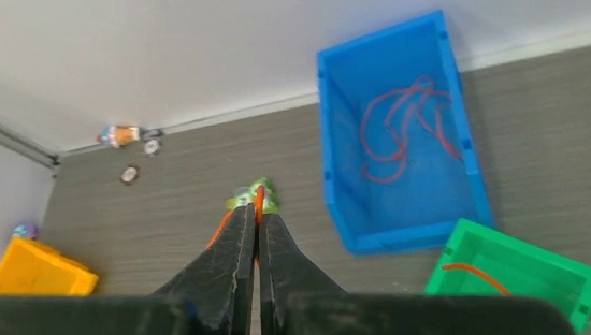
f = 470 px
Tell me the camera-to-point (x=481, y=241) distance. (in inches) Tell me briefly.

The depth is 18 inches.

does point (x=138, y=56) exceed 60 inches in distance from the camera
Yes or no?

No

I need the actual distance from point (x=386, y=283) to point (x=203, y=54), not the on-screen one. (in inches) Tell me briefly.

I'd say 15 inches.

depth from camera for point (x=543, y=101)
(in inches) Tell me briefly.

22 inches or so.

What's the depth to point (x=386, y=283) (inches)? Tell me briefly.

Depth: 21 inches.

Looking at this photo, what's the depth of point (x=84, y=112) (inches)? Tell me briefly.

I'd say 32 inches.

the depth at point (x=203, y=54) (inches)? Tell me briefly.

That's 25 inches.

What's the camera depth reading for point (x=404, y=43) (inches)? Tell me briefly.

Looks like 22 inches.

